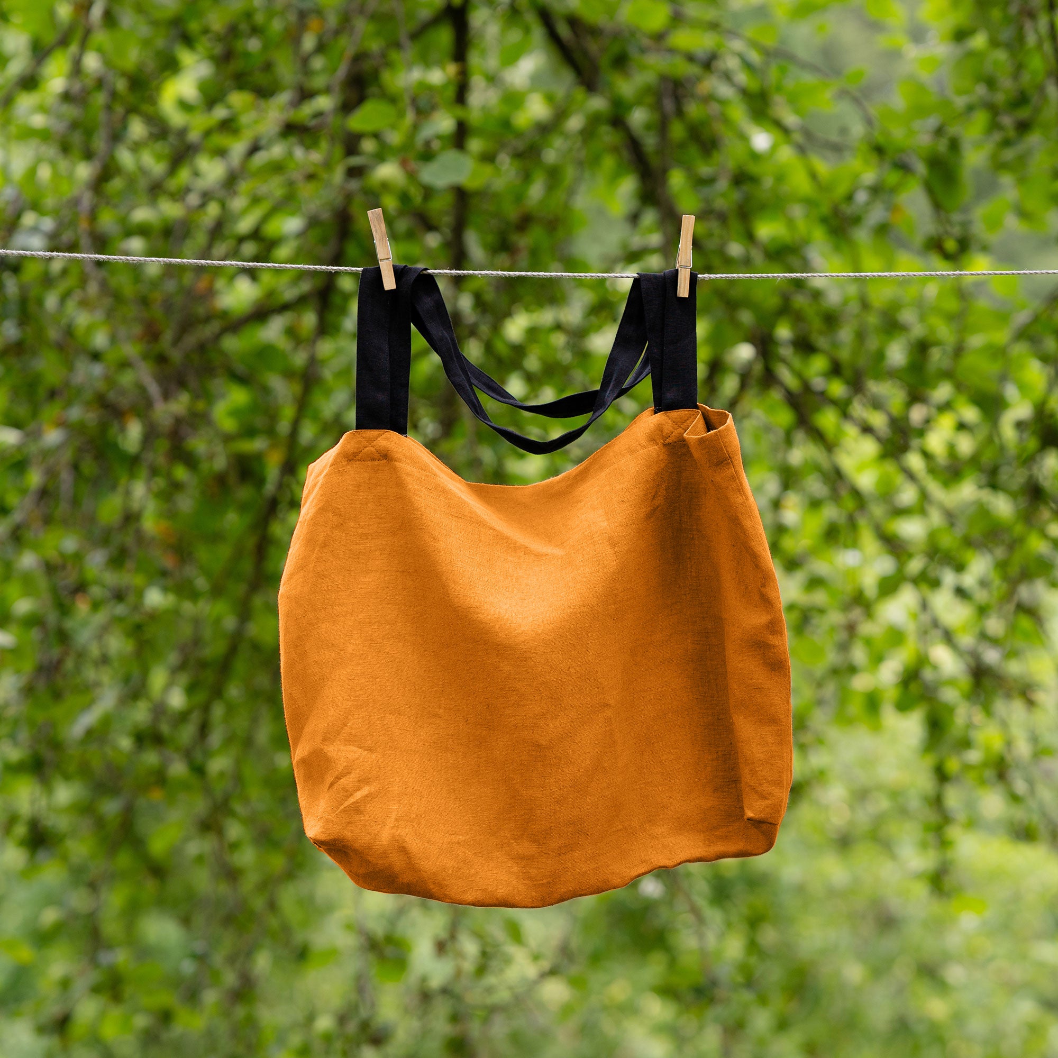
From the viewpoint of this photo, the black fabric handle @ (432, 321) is 117.6 cm away.
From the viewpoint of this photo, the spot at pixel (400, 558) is 115.1 cm away.
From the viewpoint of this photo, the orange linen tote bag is 114.8 cm away.
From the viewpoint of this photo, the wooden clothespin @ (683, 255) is 115.5 cm away.
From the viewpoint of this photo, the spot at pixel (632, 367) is 119.9 cm away.
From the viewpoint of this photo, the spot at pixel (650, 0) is 166.9 cm away.
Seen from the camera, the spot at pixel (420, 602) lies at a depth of 115.8 cm.
